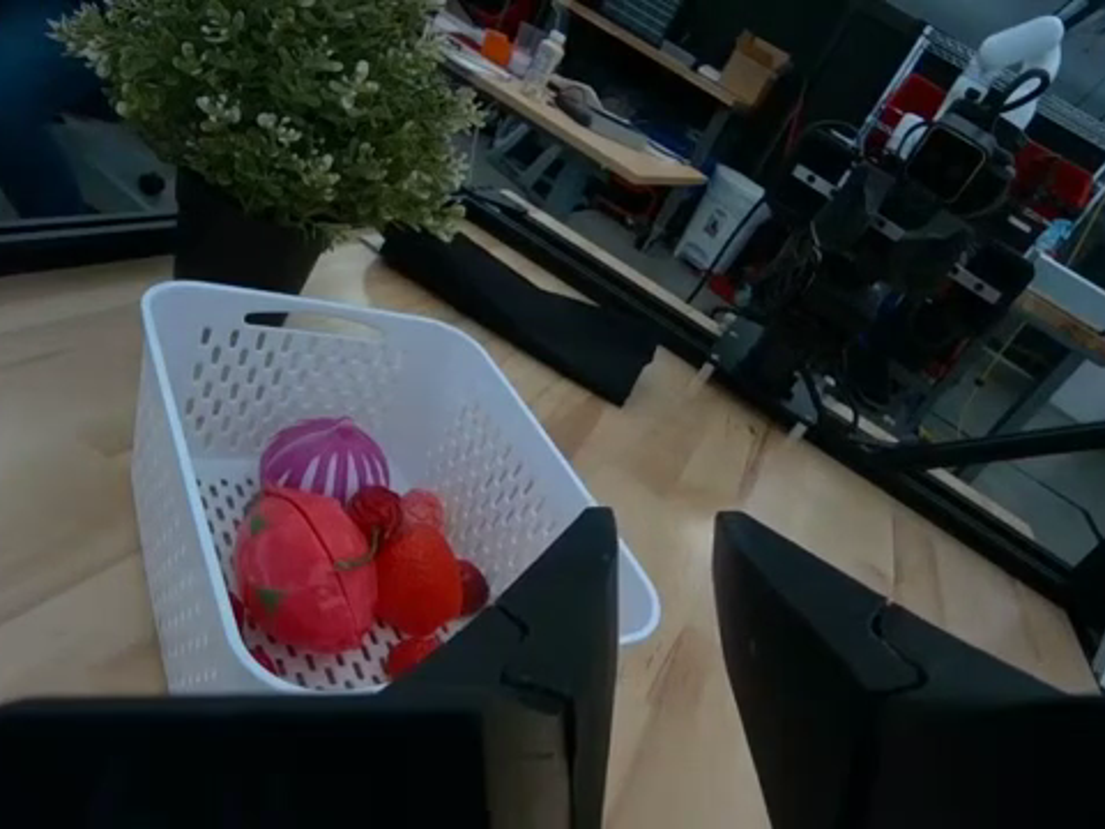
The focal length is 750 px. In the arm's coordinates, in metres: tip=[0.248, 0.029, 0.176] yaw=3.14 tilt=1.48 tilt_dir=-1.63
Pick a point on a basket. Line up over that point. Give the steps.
Basket: pixel (328, 482)
Spot straight below the gripper: below the image
Error right in the image: about -0.060 m
Error up in the image: about 0.171 m
Image right, in the arm's axes = (cos(yaw), sin(yaw)) = (cos(3.14), sin(3.14)) = (-1.000, 0.002)
Image up, in the arm's axes = (-sin(yaw), cos(yaw)) = (-0.002, -1.000)
Move = error right * image right + error up * image up = -0.060 * (-1.000, 0.002) + 0.171 * (-0.002, -1.000) = (0.060, -0.171) m
New position = tip + move = (0.248, 0.029) + (0.060, -0.171) = (0.308, -0.142) m
Length of the move = sqrt(0.060^2 + (-0.171)^2) = 0.181 m
Already lined up (within 0.02 m)? 0.181 >= 0.02, so no
